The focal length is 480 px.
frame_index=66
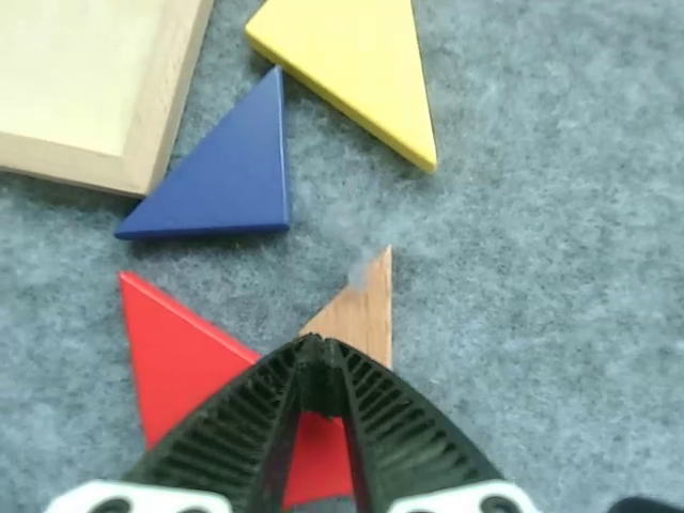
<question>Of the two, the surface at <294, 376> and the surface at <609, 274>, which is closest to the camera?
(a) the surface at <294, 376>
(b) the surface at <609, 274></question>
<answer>a</answer>
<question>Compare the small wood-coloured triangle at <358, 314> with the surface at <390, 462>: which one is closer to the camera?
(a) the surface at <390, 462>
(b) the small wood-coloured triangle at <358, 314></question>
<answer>a</answer>
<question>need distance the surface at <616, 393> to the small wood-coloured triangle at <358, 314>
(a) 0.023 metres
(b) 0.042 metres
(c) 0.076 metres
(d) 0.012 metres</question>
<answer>c</answer>
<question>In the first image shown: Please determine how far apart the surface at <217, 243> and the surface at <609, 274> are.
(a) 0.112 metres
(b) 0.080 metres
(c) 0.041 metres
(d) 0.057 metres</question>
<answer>a</answer>
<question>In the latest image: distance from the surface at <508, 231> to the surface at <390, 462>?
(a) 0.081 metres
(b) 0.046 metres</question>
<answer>a</answer>
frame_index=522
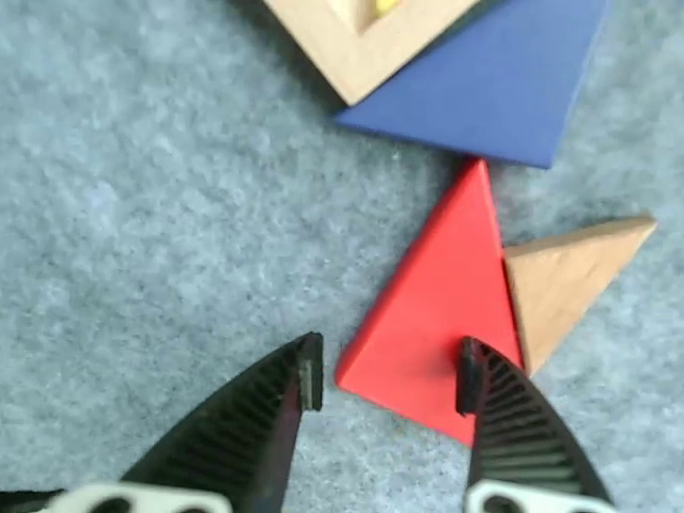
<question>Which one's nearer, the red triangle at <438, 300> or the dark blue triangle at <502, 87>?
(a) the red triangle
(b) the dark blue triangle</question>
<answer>b</answer>
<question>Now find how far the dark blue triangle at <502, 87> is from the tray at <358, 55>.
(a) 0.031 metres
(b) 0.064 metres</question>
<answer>a</answer>
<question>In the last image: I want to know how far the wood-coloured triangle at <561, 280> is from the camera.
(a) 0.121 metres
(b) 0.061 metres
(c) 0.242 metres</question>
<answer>a</answer>
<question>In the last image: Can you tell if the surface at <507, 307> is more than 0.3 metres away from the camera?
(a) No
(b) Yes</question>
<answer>a</answer>
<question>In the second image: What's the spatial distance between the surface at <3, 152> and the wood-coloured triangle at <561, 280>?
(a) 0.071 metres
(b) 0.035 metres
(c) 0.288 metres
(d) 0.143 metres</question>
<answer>d</answer>
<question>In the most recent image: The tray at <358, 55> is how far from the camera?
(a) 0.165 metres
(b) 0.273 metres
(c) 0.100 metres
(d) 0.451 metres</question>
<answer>c</answer>
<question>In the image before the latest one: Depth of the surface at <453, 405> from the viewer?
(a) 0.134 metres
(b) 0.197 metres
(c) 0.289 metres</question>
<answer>a</answer>
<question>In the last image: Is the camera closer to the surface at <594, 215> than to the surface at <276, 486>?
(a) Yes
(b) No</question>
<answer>b</answer>
